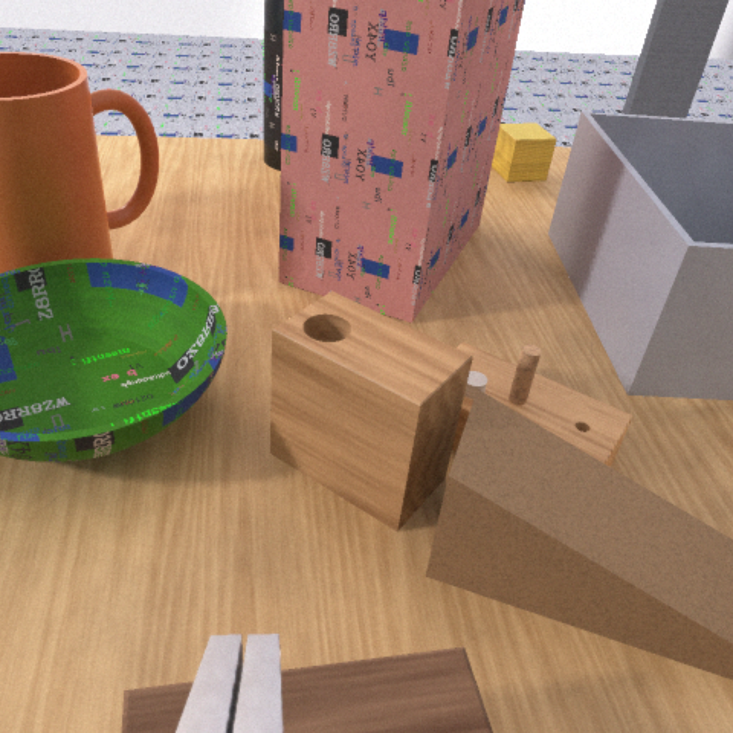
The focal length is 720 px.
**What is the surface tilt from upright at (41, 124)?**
Around 0°

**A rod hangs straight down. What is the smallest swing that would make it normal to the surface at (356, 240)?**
Around 90°

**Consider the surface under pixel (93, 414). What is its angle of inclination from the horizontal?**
Around 0°

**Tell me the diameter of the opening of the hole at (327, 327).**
Around 2 centimetres

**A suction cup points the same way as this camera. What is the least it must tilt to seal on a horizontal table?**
Around 52°

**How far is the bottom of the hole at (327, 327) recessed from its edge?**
Around 1 centimetre

